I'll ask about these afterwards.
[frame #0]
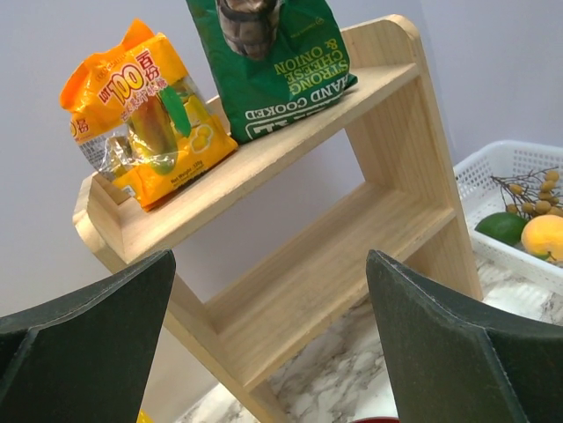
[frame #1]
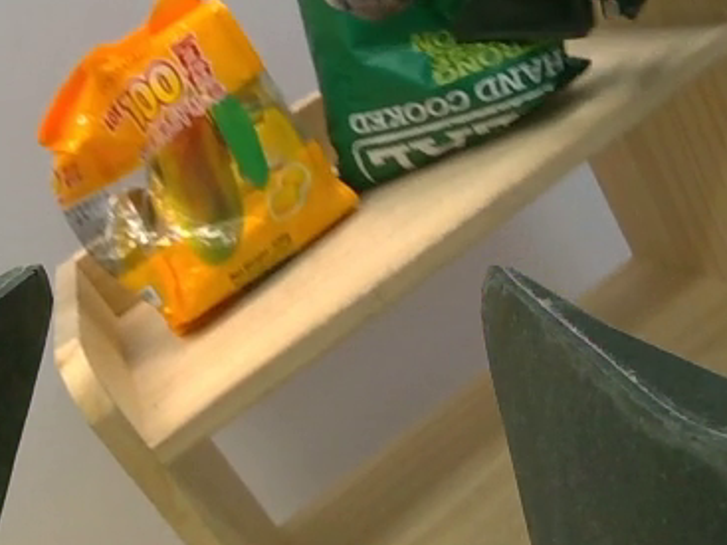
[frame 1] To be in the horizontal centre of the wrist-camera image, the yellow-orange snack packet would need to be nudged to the right.
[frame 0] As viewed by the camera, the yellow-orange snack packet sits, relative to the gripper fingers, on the left.
